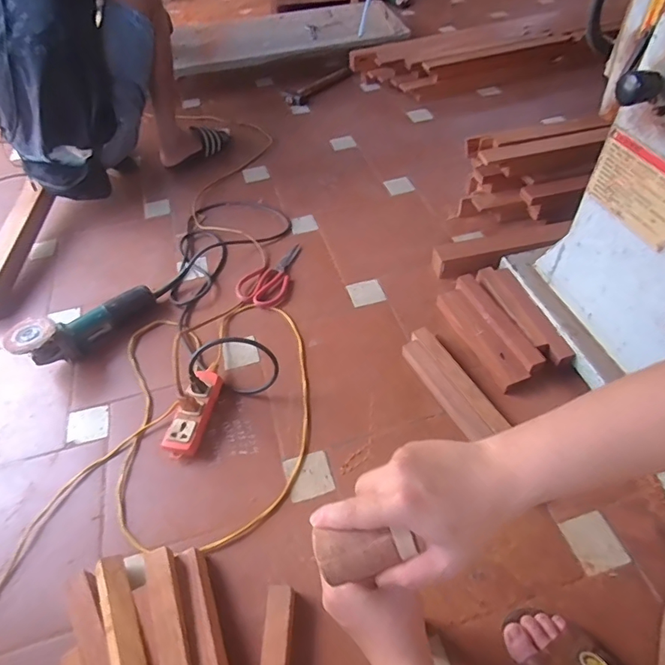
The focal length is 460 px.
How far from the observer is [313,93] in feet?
5.956

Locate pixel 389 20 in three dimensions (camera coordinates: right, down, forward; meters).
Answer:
(0.244, -1.325, 1.940)

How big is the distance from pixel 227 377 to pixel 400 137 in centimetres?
105.8

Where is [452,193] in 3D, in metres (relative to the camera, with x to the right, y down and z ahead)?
(0.342, -0.395, 1.295)

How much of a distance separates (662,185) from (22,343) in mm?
1116

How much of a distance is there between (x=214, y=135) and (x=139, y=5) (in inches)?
15.38

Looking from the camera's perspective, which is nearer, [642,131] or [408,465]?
[408,465]

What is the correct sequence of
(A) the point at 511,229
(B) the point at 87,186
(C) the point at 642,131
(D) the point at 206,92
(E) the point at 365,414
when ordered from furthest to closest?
(D) the point at 206,92 > (B) the point at 87,186 > (A) the point at 511,229 > (E) the point at 365,414 > (C) the point at 642,131

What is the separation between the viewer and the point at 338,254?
116.5 centimetres

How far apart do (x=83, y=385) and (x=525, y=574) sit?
86.8 cm

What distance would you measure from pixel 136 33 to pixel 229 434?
1.104m

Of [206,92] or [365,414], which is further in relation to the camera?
[206,92]

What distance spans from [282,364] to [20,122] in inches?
35.74

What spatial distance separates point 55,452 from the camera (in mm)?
842

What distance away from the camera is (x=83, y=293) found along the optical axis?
3.732 feet

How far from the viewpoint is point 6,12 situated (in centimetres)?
102.3

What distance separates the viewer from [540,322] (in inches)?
35.52

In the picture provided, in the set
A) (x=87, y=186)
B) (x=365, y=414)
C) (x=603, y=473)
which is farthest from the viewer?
(x=87, y=186)

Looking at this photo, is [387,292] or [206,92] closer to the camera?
[387,292]

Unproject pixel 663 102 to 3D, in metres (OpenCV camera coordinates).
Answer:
(0.419, -0.291, 0.578)

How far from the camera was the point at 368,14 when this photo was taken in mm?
2014

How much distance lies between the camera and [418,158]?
1.440m

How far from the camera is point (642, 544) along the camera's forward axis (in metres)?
0.675
